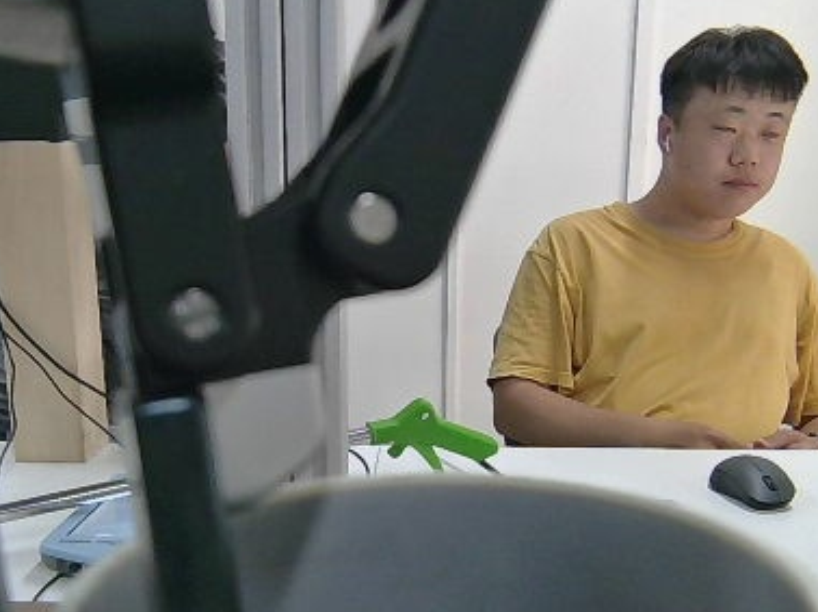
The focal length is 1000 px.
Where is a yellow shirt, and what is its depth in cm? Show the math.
Pixel: (635, 318)
Edge pixels: (663, 415), (705, 243)
Size in the image = sqrt((705 - 663)^2 + (415 - 243)^2) = 177 px
Actual size ≈ 29.2 cm
Depth = focal length * actual size / size in the image = 1000 * 29.2 / 177 = 165.0 cm
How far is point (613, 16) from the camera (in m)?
2.305
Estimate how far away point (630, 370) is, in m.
1.547
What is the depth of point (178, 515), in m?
0.107
